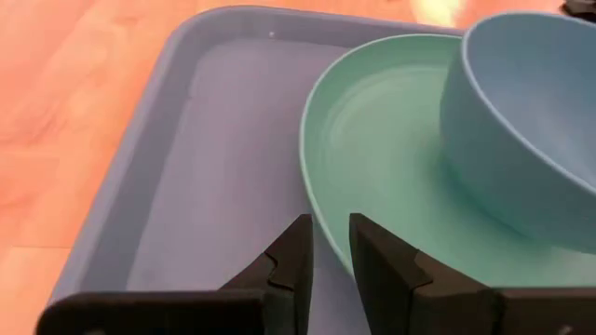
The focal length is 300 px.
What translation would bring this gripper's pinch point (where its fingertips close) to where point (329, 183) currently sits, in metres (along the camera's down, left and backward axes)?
(-0.011, -0.007, -0.069)

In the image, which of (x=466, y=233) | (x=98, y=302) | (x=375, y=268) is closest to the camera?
(x=98, y=302)

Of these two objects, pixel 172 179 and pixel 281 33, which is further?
pixel 281 33

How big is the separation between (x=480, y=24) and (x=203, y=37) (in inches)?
8.02

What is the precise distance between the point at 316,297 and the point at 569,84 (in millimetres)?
207

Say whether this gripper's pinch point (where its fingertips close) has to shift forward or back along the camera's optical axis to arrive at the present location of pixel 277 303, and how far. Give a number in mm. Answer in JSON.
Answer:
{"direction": "back", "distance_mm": 66}

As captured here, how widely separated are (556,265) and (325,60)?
0.219 m

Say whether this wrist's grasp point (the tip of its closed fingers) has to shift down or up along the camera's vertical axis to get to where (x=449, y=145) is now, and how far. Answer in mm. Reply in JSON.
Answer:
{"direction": "up", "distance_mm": 32}

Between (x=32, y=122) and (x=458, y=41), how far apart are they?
0.323 metres

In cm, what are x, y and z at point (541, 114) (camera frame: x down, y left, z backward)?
(-3.8, -16.3, -20.2)

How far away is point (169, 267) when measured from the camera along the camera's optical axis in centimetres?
15.4

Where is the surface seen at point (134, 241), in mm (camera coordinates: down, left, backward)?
(38, 87, -158)

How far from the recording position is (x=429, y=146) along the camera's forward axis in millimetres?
212

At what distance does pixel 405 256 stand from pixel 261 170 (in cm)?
13.5

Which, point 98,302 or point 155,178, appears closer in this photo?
point 98,302

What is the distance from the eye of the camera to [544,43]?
18.5 cm

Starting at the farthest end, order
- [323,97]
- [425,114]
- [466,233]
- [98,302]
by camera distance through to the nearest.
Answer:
[425,114], [323,97], [466,233], [98,302]

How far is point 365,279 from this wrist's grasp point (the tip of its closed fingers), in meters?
0.027

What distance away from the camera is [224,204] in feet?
0.586

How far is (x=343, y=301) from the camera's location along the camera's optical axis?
6.00 inches

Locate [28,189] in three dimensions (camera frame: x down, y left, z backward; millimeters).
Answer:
(11, 157, -171)

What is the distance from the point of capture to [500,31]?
0.585ft

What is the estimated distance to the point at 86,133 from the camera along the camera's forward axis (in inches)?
7.77

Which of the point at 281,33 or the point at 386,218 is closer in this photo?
the point at 386,218

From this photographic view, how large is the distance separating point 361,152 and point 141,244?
0.142 m

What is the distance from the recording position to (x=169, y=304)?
36 mm

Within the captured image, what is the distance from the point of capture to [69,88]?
0.218 meters
